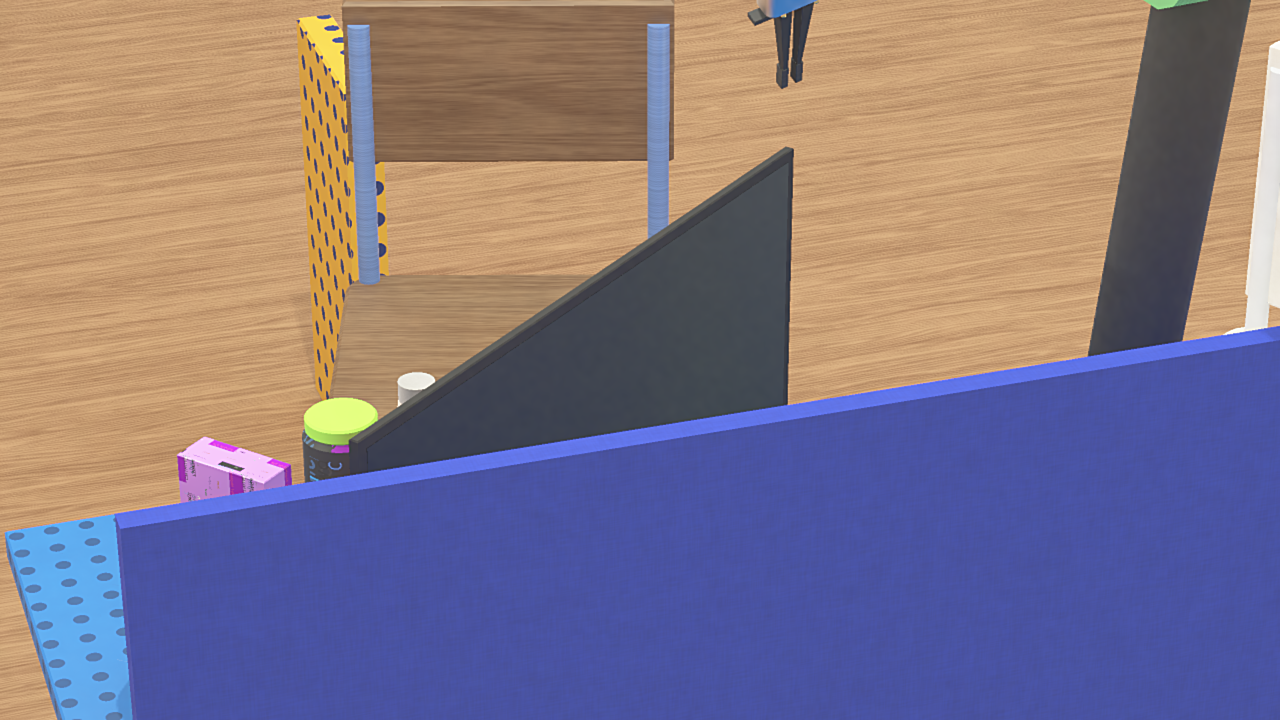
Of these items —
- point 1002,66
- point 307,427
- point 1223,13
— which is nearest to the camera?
point 1223,13

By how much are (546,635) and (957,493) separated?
30.7cm

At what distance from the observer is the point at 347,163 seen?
446.4 centimetres

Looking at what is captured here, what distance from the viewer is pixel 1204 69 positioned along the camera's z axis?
233.0 centimetres

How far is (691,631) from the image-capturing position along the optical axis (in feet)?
7.318

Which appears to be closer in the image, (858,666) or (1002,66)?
(858,666)

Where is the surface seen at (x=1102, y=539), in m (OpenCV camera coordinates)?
(0.332, 0.129, 2.311)

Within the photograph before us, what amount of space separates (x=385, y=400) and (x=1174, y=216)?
1703 mm

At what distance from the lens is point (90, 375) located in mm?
4981

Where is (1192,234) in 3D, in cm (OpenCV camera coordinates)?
(41.6, -9.4, 242.1)

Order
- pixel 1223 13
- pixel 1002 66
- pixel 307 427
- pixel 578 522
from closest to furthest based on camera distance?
pixel 578 522 → pixel 1223 13 → pixel 307 427 → pixel 1002 66

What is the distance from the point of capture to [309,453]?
116.29 inches

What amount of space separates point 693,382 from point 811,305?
267.1cm

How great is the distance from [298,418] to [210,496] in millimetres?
2106

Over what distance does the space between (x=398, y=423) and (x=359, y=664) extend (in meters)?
0.166

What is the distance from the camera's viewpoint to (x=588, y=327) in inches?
93.45

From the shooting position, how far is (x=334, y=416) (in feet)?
9.704

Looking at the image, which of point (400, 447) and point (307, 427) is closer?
point (400, 447)

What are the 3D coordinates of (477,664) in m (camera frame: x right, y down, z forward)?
(-0.110, 0.207, 2.185)

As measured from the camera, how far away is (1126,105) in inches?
233.01

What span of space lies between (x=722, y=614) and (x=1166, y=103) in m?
0.504

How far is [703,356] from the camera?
8.330ft
